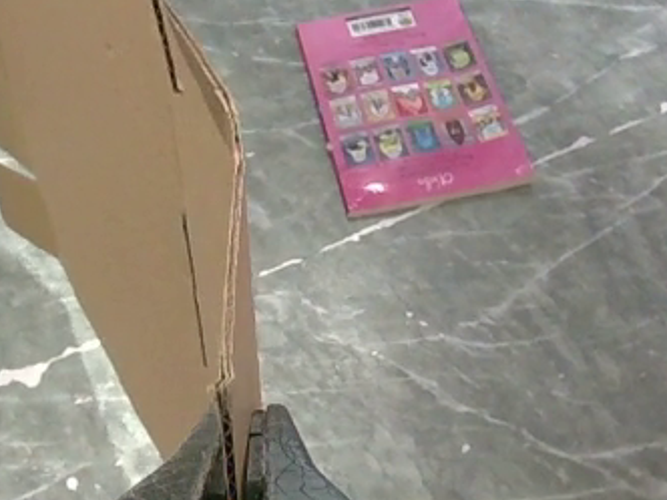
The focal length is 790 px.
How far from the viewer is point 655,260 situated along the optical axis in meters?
0.519

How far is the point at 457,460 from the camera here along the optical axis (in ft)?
1.448

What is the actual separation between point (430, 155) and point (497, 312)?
129mm

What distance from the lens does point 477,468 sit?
1.438 feet

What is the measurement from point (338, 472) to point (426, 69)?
0.324m

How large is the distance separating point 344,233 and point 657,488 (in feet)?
0.801

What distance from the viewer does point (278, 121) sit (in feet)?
1.961

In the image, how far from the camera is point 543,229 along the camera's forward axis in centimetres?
53.4

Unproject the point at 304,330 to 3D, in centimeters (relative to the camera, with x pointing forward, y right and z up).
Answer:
(49.1, -1.9, -5.1)

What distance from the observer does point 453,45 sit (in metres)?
0.631

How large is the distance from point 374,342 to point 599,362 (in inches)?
5.28

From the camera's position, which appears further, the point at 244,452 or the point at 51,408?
the point at 51,408

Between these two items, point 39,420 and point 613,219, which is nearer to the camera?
point 39,420

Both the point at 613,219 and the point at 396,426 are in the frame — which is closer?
the point at 396,426

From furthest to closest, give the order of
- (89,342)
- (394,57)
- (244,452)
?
(394,57) > (89,342) > (244,452)

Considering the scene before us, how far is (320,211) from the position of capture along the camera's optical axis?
546 mm

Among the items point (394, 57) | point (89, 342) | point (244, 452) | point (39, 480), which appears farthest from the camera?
point (394, 57)

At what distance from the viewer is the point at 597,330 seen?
0.490 meters

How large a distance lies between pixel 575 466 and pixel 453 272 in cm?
14.3

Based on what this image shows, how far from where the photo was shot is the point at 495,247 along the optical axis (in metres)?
0.526

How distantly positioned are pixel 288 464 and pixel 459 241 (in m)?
0.434

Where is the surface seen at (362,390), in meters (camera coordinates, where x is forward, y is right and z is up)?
(0.466, 0.017, -0.084)

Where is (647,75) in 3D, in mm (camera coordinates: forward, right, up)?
(617, 234, 129)
